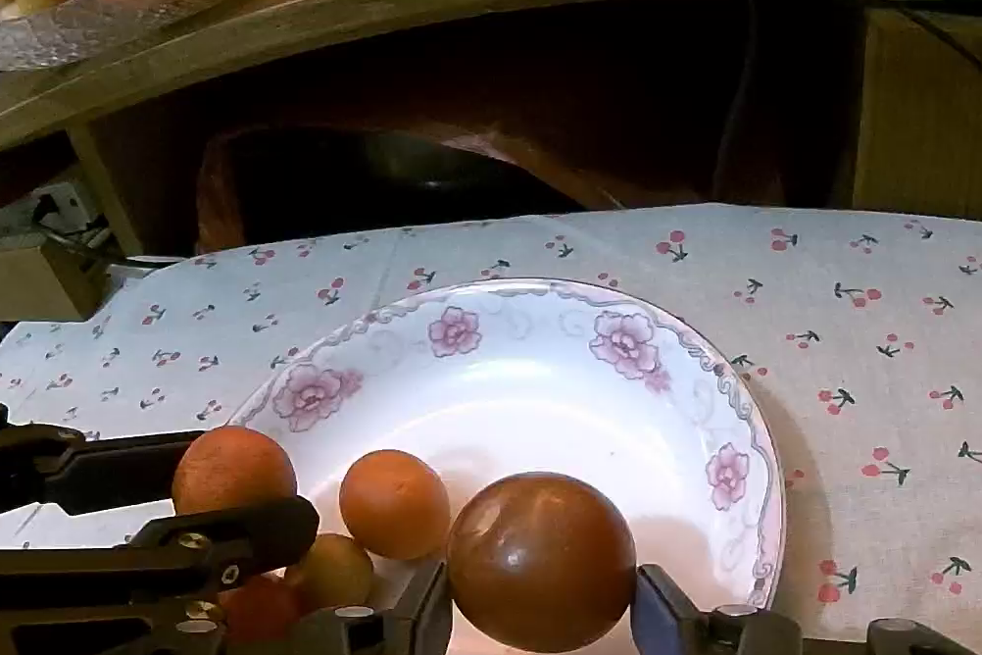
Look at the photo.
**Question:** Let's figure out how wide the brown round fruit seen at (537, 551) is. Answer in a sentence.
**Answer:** The real-world width of the brown round fruit seen at (537, 551) is close to 3.6 cm.

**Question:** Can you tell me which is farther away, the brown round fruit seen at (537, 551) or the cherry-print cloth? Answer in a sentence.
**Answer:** Of the brown round fruit seen at (537, 551) and the cherry-print cloth, the camera is farther from the cherry-print cloth.

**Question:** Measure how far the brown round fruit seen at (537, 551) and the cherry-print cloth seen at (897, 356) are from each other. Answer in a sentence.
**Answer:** The Euclidean distance from the brown round fruit seen at (537, 551) to the cherry-print cloth seen at (897, 356) measures 17.5 cm.

